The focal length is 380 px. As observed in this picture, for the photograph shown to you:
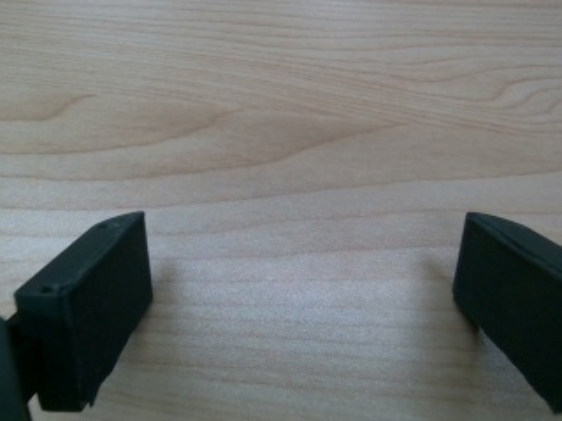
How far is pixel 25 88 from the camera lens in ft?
0.445

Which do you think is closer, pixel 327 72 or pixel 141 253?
pixel 141 253

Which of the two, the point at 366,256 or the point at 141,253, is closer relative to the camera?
the point at 141,253

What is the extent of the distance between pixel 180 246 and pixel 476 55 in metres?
0.132

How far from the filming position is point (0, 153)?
0.401 ft

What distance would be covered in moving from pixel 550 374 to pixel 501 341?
0.038 feet

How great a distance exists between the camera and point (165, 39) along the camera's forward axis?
14.9cm

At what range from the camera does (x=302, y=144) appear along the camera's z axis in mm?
126

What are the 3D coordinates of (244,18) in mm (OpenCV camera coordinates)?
(-15, -79, 156)

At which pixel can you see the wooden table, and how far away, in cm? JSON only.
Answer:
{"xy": [295, 106], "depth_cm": 13.4}

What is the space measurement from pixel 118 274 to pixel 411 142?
99 mm

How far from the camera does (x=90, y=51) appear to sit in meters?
0.145

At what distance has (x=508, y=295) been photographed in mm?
74

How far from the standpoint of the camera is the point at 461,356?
0.097 metres

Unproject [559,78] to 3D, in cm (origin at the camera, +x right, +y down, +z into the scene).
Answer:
(10.4, -5.0, 14.4)

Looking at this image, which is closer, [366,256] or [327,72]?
[366,256]

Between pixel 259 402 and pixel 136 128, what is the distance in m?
0.093

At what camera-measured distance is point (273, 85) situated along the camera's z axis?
139mm
